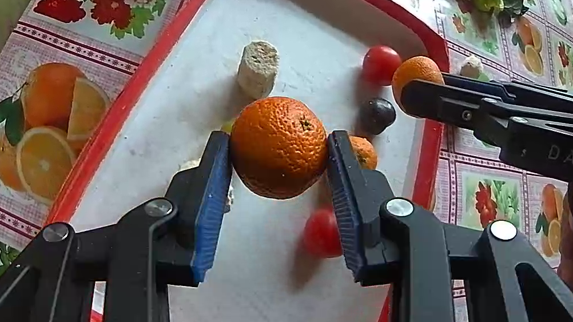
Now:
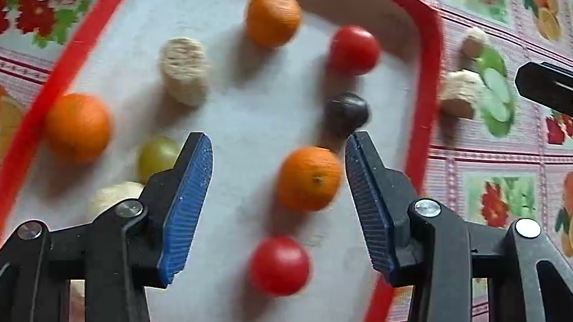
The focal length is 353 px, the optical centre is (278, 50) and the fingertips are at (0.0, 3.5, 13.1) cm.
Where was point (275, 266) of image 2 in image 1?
[328, 233]
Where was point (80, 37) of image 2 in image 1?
[167, 33]
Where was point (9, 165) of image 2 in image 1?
[95, 142]
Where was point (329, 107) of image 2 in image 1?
[364, 108]
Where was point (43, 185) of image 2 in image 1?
[123, 162]
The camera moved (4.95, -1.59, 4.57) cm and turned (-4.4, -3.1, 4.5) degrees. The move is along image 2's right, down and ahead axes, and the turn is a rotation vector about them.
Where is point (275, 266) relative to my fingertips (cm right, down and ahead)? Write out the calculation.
In image 1: (328, 233)
Lens distortion: too large to triangulate
Depth ≈ 14.3 cm
Right of the camera ≈ -0.1 cm
Down from the camera ≈ 10.1 cm
Offset = (right, down, depth) - fingertips = (-0.1, 10.1, 14.3) - (0.0, 3.5, 13.1) = (-0.1, 6.6, 1.2) cm
Between the fingers? no
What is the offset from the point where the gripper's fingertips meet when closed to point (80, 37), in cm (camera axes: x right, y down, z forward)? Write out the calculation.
In image 1: (167, 33)
Lens distortion: too large to triangulate
Depth ≈ 16.8 cm
Right of the camera ≈ -10.6 cm
Down from the camera ≈ -0.7 cm
Offset = (right, down, depth) - fingertips = (-10.6, -0.7, 16.8) - (0.0, 3.5, 13.1) = (-10.6, -4.2, 3.7) cm
Between the fingers? no
